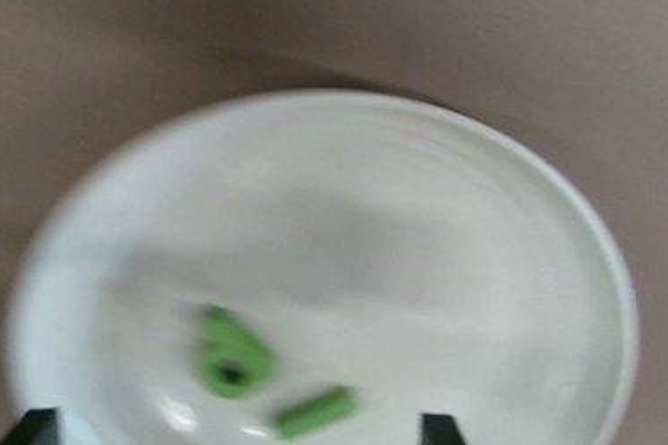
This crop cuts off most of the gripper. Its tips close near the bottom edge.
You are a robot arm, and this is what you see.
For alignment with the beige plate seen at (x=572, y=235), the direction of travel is right.
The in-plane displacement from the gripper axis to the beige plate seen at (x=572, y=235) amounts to 10 centimetres to the right and 4 centimetres up.
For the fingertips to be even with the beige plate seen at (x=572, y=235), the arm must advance 5 centimetres.
